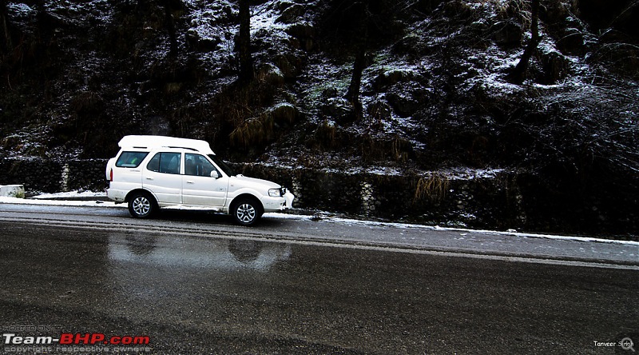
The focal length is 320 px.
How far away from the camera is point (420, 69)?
1584cm

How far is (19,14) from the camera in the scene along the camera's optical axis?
66.8 ft

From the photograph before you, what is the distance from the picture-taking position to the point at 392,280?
4.52 m

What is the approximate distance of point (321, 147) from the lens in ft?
43.0

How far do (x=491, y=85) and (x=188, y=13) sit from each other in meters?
20.5

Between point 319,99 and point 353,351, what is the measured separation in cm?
1382

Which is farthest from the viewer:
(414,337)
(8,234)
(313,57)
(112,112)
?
(313,57)

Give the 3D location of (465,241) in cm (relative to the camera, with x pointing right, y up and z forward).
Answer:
(351, -153, 759)

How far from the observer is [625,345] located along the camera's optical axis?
305cm

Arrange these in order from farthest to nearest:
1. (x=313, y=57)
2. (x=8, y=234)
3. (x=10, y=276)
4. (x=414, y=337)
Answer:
(x=313, y=57) → (x=8, y=234) → (x=10, y=276) → (x=414, y=337)

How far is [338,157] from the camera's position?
12414 mm

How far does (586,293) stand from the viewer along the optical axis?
438 centimetres

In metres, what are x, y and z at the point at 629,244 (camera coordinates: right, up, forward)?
(7.93, -1.70, 8.07)

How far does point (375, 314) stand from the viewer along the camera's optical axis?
3424 mm

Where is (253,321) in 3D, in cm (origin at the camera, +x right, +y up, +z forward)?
(-66, -143, 315)

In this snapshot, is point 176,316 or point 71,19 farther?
point 71,19

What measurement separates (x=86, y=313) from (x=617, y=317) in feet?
19.1

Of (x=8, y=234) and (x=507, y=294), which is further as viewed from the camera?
(x=8, y=234)

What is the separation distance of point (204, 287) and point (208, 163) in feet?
15.9

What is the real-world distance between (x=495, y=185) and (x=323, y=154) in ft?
20.3

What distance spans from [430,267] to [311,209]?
6.46 meters

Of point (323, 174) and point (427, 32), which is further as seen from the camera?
point (427, 32)

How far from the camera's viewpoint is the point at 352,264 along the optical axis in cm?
519
